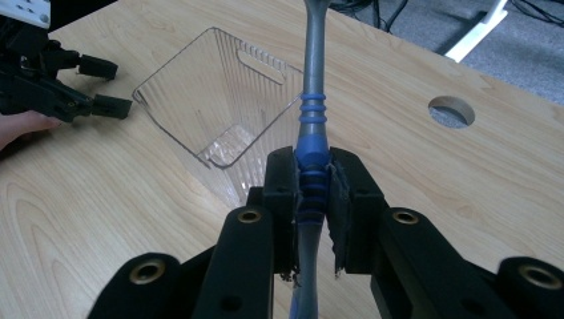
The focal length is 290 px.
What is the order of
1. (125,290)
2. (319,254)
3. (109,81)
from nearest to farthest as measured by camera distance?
(125,290), (319,254), (109,81)

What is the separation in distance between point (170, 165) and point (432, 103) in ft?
1.017

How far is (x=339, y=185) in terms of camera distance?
0.086m

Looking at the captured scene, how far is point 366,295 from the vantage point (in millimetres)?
228

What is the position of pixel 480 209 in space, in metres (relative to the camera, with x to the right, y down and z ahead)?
(0.182, 0.046, 0.263)

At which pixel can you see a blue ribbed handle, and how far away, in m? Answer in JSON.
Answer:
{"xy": [313, 105], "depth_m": 0.099}

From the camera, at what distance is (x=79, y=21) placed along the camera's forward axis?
47.6 centimetres

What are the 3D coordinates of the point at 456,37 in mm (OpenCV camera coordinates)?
(831, -575, 1359)

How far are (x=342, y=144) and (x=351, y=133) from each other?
19 mm

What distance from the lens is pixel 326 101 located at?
34.6 cm

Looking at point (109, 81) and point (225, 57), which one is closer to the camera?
point (225, 57)

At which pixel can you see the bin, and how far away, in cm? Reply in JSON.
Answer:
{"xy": [220, 100], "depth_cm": 29.7}

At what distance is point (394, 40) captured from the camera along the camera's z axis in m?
0.404

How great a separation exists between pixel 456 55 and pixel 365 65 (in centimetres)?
114.1

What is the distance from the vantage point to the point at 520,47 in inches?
51.34

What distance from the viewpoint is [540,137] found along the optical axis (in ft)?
0.994

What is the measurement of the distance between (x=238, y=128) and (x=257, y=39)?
170 millimetres

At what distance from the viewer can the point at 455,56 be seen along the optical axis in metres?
1.250

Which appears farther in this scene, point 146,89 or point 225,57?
point 225,57
